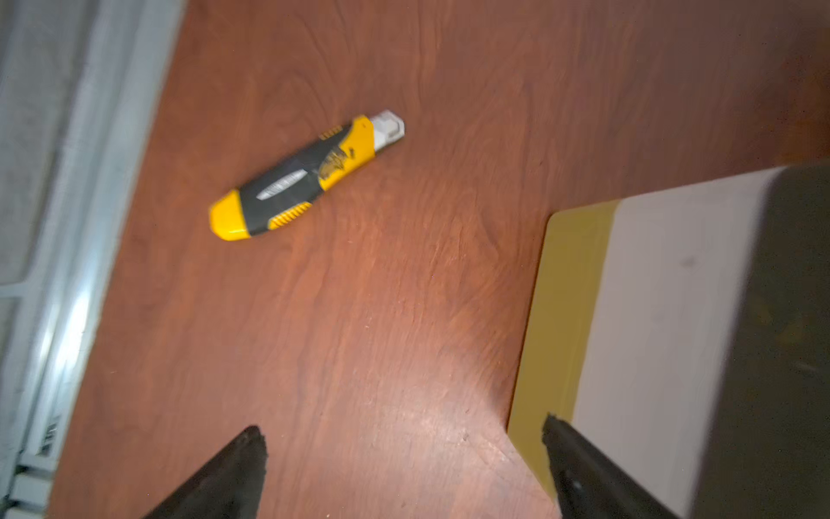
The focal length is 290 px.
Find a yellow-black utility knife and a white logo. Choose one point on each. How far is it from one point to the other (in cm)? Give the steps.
Yellow-black utility knife: pixel (257, 208), depth ≈ 21.3 cm
White logo: pixel (292, 177), depth ≈ 21.5 cm
Gap across the image ≈ 3.3 cm
Depth gap = 21.5 - 21.3 = 0.2 cm
Distance = sqrt(gap across the image^2 + depth gap^2) = sqrt(3.3^2 + 0.2^2) = 3.3 cm
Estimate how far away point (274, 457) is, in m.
0.250
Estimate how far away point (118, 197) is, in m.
0.231
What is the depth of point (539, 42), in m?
0.248
